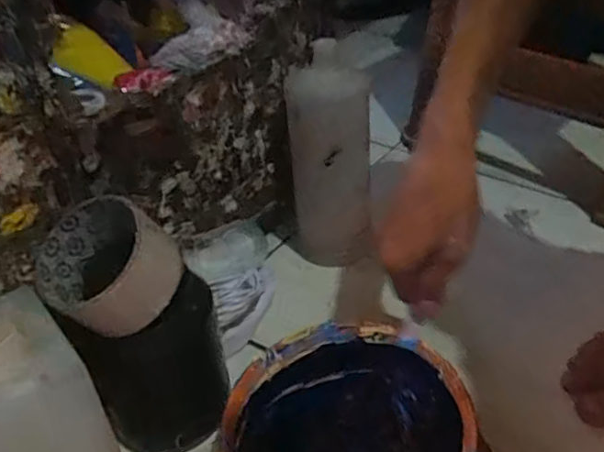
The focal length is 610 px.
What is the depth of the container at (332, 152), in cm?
62.6
